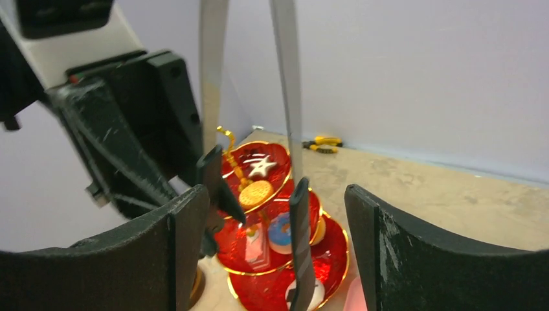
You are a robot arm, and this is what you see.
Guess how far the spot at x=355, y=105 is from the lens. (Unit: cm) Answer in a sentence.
Looking through the camera, the spot at x=355, y=105 is about 71.0 centimeters away.
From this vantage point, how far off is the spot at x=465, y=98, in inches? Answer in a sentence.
Along the camera's viewing axis, the spot at x=465, y=98 is 20.9 inches out.
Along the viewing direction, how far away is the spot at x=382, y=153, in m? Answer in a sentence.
The camera sees the spot at x=382, y=153 at a depth of 0.713 meters.
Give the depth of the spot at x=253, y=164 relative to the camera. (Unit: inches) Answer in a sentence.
The estimated depth of the spot at x=253, y=164 from the camera is 17.2 inches.
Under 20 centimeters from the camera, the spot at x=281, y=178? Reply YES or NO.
NO
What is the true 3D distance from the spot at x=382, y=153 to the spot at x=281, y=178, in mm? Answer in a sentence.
distance from the spot at x=382, y=153 to the spot at x=281, y=178 is roughly 416 millimeters
